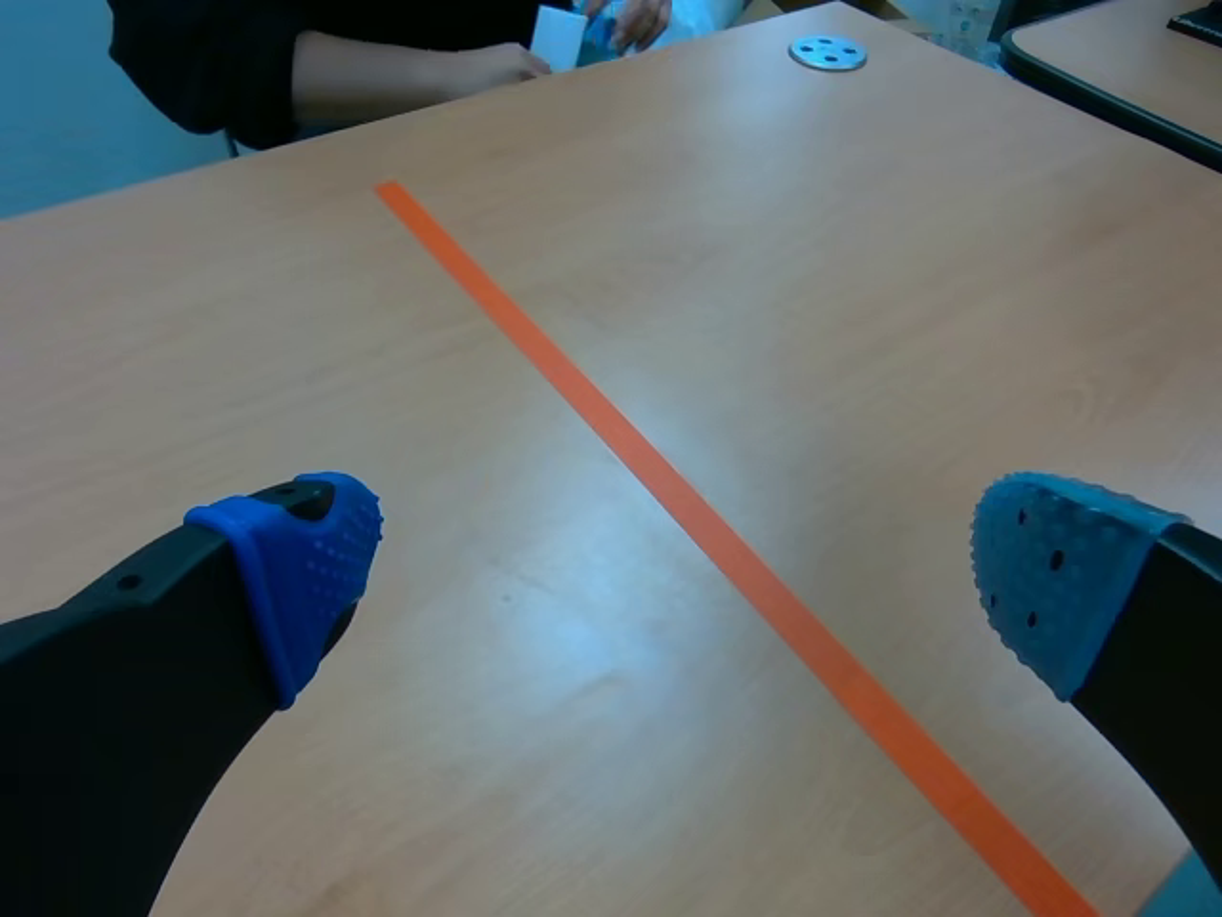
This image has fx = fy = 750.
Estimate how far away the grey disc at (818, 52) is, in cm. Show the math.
True span ≈ 7.8 cm
Endpoints: (789, 52), (865, 52)
Span in pixels = 865 − 789 = 76 px
Depth = focal length × true span ÷ span in pixels = 750 × 7.8 ÷ 76 = 77.0 cm
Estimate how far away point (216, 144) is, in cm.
100.7
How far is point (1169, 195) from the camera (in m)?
0.599
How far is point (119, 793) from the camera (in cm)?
7.1
